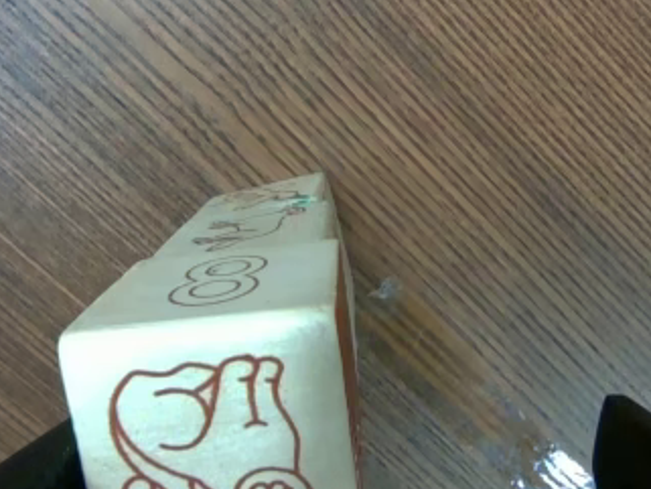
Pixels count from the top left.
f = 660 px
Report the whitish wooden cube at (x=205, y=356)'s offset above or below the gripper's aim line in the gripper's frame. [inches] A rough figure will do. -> up: 1
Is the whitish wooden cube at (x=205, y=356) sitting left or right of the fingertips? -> left
